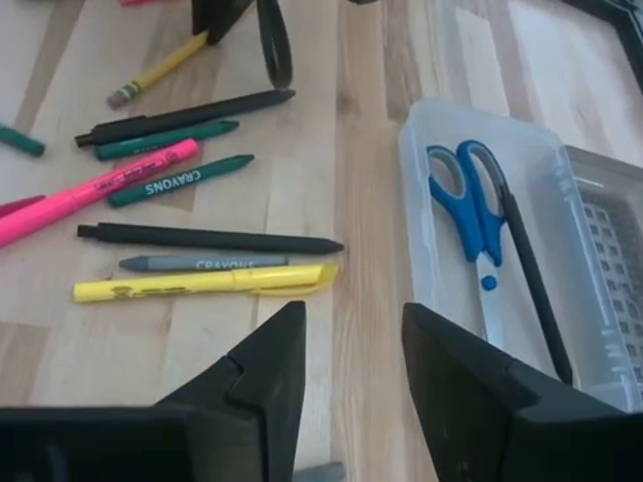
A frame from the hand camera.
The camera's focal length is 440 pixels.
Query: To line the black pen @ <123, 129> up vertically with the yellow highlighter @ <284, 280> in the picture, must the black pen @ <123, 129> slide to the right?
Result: yes
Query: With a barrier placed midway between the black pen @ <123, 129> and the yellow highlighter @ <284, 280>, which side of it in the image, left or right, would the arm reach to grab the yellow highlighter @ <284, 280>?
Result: right
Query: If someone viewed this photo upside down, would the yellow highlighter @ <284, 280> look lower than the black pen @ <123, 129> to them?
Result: no
